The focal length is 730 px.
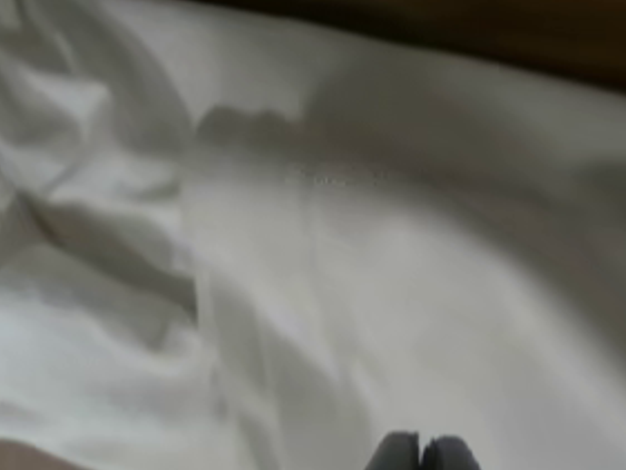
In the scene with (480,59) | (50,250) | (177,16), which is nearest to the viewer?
(480,59)

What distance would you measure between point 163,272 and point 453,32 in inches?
4.42

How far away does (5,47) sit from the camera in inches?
8.67

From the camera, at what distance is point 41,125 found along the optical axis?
0.221 m

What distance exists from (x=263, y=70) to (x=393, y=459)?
5.33 inches

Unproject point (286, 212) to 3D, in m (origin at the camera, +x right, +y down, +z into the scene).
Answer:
(-0.005, -0.005, 0.171)

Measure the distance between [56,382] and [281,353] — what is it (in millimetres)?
89

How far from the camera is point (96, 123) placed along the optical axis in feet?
0.707

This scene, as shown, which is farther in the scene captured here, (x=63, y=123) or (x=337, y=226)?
(x=63, y=123)

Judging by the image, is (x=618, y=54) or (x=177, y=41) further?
(x=177, y=41)

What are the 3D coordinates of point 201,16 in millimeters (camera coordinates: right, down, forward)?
(-30, -61, 206)

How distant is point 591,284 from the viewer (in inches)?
5.85

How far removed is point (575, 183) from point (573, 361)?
0.042 m

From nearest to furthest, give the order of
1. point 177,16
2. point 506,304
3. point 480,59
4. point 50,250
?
1. point 506,304
2. point 480,59
3. point 177,16
4. point 50,250

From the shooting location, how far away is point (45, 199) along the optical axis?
0.756ft

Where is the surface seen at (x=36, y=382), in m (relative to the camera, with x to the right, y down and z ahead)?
(-0.084, 0.045, 0.242)

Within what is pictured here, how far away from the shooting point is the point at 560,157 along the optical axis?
0.539ft

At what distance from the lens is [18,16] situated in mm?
223

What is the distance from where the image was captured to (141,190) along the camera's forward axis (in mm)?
213

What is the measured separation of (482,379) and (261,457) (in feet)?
0.223

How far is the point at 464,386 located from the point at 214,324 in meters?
0.066

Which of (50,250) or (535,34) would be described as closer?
(535,34)

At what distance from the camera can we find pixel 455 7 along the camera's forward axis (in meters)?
0.173
